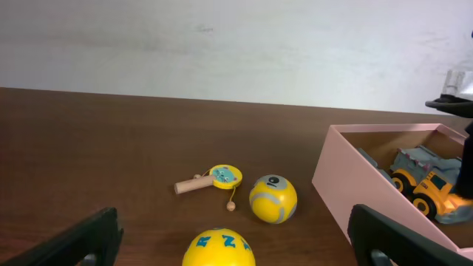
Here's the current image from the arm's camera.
Distance from the jaw tips to the wooden stick along the approach axis in cm?
=> 21.6 centimetres
how much do we shift the wrist sideways to center the fingers on the wooden stick
[cm]
=> left: 2.3 centimetres
